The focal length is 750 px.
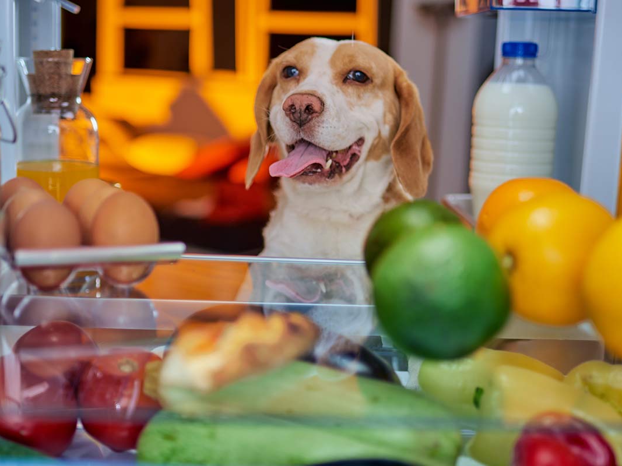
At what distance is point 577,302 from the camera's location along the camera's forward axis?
539mm

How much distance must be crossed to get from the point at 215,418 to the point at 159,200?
944 mm

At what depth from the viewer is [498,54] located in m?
1.27

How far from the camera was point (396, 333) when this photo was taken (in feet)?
1.59

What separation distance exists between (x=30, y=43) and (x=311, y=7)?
465mm

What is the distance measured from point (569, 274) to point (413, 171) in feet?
2.46

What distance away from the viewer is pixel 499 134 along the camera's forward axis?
120cm

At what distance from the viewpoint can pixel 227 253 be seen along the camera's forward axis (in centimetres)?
136

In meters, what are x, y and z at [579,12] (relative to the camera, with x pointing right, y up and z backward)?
(0.40, 0.33, -1.11)

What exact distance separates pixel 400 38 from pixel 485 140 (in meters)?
0.23

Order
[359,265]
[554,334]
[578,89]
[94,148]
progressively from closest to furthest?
1. [554,334]
2. [359,265]
3. [94,148]
4. [578,89]

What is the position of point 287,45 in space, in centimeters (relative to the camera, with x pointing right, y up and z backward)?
(-4, 32, -128)

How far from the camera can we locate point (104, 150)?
134 cm

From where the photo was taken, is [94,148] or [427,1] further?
[427,1]

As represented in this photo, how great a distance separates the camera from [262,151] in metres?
1.28

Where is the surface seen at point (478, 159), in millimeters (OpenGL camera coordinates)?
(273, 119, -1224)

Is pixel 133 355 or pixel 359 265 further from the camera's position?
pixel 359 265

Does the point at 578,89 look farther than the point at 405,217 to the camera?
Yes

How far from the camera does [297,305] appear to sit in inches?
25.4

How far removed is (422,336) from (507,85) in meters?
0.81

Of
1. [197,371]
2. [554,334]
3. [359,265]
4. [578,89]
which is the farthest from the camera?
[578,89]

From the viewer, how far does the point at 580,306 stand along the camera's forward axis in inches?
21.2

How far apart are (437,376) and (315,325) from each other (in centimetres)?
11
